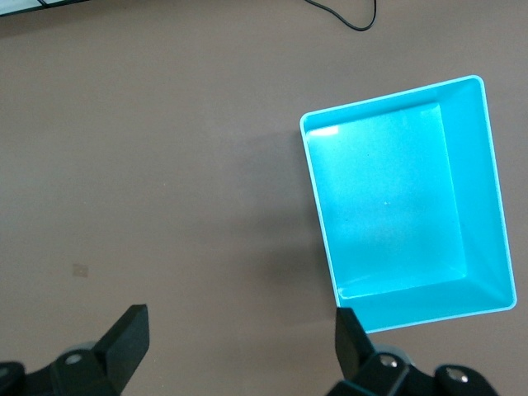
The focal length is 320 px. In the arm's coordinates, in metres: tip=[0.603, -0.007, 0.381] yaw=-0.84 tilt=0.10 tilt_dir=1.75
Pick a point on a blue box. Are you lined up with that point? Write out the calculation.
Blue box: pixel (402, 165)
Where the gripper would land: (276, 219)
Error right in the image ~ 0.207 m
Error up in the image ~ 0.088 m
Image right, in the arm's axes = (cos(yaw), sin(yaw)) = (cos(-0.84), sin(-0.84)) = (0.667, -0.745)
Image up, in the arm's axes = (-sin(yaw), cos(yaw)) = (0.745, 0.667)
Move = error right * image right + error up * image up = 0.207 * (0.667, -0.745) + 0.088 * (0.745, 0.667) = (0.204, -0.096) m
Target = tip + move = (0.603, -0.007) + (0.204, -0.096) = (0.807, -0.103) m
Distance to move = sqrt(0.204**2 + (-0.096)**2) = 0.225 m
Lined up (within 0.02 m)? 0.225 >= 0.02, so no
